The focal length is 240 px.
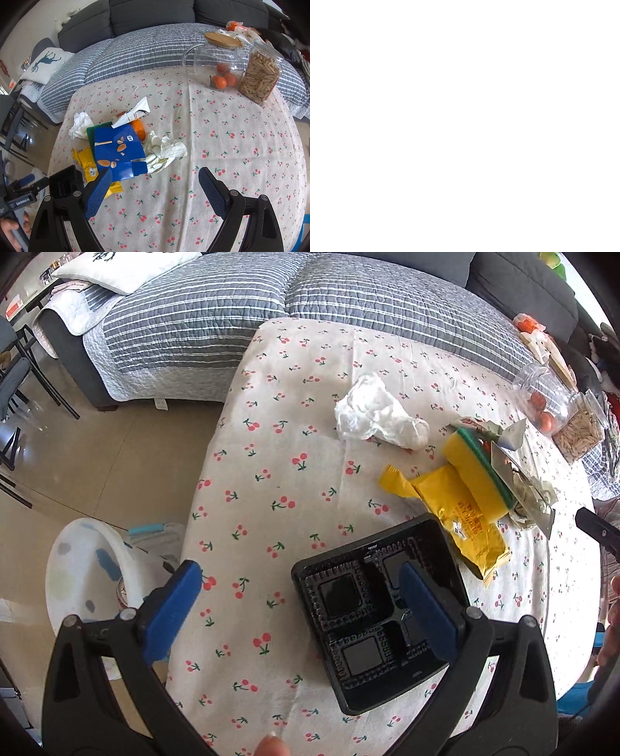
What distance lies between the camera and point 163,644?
0.064 meters

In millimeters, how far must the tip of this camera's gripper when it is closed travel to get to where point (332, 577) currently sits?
50

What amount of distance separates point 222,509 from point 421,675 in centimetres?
20.4

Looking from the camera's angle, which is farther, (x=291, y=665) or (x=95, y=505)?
(x=95, y=505)

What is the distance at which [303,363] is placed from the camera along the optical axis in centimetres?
26.4

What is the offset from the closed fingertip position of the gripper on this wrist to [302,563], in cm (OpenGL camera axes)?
(0.2, -0.7, -1.1)

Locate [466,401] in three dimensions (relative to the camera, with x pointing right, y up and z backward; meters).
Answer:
(0.232, 0.130, -0.253)

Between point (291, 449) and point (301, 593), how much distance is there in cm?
12.7

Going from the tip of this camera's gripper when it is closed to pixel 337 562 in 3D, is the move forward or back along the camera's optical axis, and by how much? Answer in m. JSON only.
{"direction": "forward", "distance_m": 0.028}

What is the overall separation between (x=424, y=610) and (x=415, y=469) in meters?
0.159

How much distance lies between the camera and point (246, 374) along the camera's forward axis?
258 mm

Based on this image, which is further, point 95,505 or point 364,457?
point 95,505

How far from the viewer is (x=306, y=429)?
22.1 centimetres

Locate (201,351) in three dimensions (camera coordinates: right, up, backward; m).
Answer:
(-0.198, 0.291, -0.389)

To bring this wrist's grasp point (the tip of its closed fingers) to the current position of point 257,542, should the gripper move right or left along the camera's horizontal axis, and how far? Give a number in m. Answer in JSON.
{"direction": "left", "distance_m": 0.033}

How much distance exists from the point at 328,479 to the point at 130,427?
29.29 inches

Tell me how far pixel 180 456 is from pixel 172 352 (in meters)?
0.276

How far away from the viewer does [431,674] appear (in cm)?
11.1

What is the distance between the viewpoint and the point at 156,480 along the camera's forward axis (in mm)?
546

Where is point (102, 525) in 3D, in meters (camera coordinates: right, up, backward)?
(-0.208, -0.030, -0.186)

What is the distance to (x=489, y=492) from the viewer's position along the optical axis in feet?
0.502

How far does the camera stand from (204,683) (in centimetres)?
13.5

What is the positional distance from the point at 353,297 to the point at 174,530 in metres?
0.510

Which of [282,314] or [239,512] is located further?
[282,314]

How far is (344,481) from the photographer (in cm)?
19.9

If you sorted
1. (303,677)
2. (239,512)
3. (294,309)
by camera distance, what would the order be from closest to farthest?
(303,677) < (239,512) < (294,309)

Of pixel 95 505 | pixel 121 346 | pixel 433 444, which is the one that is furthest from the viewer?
pixel 95 505
